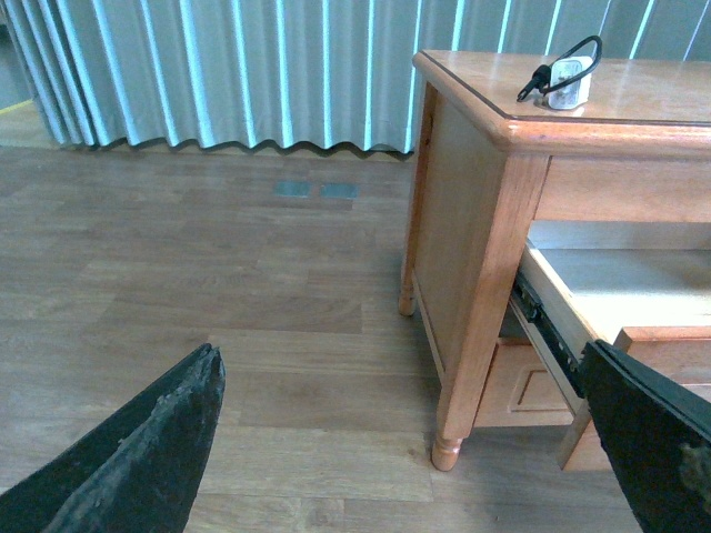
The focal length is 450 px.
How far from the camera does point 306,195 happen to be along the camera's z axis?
1540 mm

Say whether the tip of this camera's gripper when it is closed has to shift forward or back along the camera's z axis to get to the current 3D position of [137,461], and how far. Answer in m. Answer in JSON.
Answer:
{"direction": "back", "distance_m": 0.036}

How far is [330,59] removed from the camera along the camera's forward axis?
5.748ft

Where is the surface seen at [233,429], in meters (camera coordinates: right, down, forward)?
(-0.197, 0.253, 0.716)

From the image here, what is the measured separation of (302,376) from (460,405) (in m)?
0.34

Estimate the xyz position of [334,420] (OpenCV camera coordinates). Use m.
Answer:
(-0.034, 0.245, 0.736)

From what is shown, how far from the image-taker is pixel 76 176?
1658 mm

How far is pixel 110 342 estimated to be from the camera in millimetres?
887

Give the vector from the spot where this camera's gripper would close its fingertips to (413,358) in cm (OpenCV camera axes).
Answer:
(10.4, 14.7, 76.2)

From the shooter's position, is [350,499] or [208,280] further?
[208,280]

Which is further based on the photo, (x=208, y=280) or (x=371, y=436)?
(x=208, y=280)

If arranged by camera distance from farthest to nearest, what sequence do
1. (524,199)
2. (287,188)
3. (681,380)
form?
(287,188) > (524,199) > (681,380)

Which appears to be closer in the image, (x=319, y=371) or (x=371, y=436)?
(x=371, y=436)

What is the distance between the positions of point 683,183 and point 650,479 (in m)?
0.41

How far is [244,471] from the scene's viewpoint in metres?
0.65

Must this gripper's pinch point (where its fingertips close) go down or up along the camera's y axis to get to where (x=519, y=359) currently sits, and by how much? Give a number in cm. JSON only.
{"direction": "down", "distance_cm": 8.2}

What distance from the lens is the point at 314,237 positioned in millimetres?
1285

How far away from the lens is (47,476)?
61mm

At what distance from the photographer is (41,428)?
71.1cm

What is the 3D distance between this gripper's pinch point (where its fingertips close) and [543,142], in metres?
0.31

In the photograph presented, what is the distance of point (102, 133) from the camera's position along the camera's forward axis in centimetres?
186.9

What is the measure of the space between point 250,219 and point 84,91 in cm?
100.4

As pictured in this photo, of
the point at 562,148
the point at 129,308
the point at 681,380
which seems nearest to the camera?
the point at 681,380

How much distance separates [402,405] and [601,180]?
506mm

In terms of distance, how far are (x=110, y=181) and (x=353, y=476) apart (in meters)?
1.47

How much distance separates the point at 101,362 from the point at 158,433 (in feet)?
2.96

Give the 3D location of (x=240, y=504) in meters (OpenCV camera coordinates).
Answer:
(-0.159, 0.321, 0.610)
